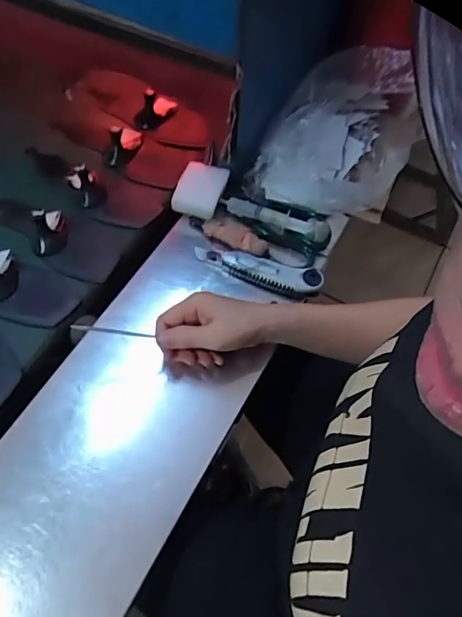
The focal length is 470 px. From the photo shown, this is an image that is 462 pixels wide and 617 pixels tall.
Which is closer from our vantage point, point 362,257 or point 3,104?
point 3,104

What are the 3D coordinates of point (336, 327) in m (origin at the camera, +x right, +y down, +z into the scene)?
(0.114, 0.020, 0.504)

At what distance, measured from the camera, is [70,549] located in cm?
43.1

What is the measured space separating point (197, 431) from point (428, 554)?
30.4cm

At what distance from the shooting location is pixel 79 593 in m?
0.415

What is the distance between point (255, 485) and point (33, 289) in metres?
0.645

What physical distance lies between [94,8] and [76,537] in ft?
1.804

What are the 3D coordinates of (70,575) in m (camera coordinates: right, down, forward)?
(-0.144, 0.240, 0.420)

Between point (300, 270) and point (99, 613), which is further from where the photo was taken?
point (300, 270)

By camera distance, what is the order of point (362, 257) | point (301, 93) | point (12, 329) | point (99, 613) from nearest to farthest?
point (99, 613) → point (12, 329) → point (301, 93) → point (362, 257)

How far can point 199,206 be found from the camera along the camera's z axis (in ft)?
2.085

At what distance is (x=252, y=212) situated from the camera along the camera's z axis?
2.058 ft

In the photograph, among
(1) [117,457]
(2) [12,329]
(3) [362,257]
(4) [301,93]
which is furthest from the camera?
(3) [362,257]

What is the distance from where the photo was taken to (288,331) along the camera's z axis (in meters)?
0.497

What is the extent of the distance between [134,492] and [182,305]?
0.194 metres

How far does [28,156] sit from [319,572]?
65.6 cm

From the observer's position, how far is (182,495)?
0.468 metres

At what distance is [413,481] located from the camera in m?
0.267

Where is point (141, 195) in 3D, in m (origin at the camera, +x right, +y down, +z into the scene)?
(-0.125, -0.159, 0.658)

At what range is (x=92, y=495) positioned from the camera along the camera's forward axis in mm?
457

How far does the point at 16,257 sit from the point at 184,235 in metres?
0.219

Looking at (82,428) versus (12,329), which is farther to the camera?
(12,329)

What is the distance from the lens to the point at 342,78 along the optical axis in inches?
27.46
